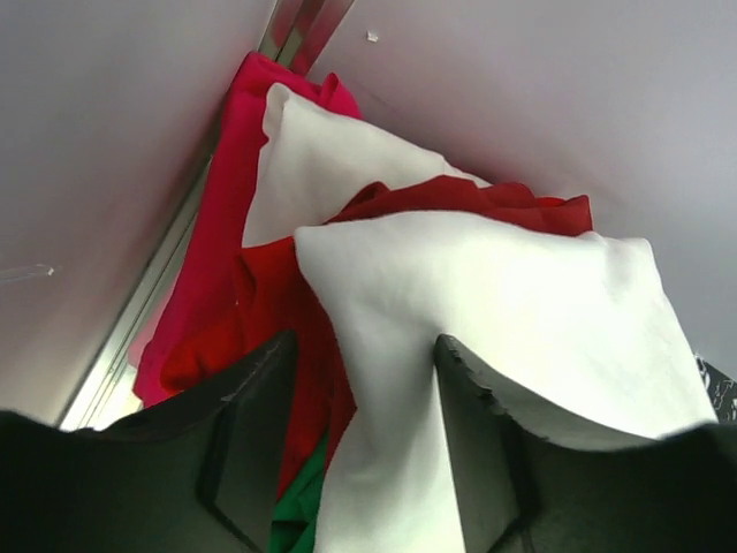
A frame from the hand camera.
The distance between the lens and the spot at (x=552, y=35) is 20.0 centimetres.
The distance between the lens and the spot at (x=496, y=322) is 16.4 centimetres.
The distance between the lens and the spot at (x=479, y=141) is 29.7 centimetres.
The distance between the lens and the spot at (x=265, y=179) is 19.9 centimetres.
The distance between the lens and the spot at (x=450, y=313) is 15.0 centimetres.
